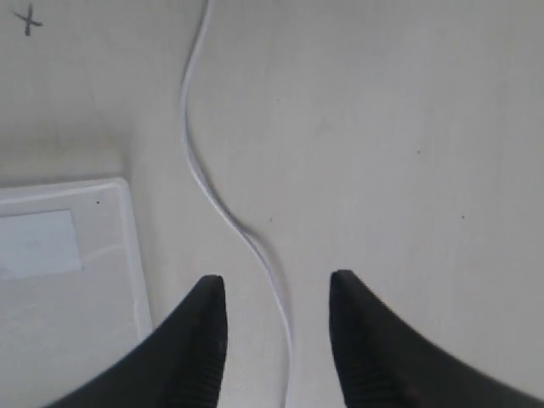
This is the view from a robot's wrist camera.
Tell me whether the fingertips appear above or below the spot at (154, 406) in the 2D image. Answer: above
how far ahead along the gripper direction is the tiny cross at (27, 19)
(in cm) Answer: 6.5
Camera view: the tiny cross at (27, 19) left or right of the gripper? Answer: left
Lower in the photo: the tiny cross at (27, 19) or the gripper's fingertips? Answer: the gripper's fingertips
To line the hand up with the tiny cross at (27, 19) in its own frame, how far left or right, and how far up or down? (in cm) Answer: 8.9 to the left, 7.7 up
